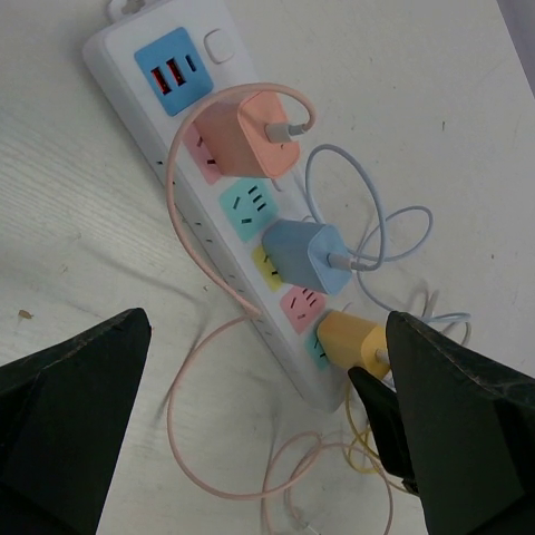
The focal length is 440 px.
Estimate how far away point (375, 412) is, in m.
0.300
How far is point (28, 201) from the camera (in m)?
0.217
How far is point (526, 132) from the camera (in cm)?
57.7
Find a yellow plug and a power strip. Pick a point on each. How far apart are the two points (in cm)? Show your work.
Yellow plug: at (350, 339), depth ≈ 29.7 cm
Power strip: at (174, 52), depth ≈ 22.5 cm
Difference in the image plane ≈ 18.9 cm
Depth difference = 29.7 - 22.5 = 7.2 cm
Straight-line distance = √(difference in the image plane² + depth difference²) = √(18.9² + 7.2²) = 20.2 cm
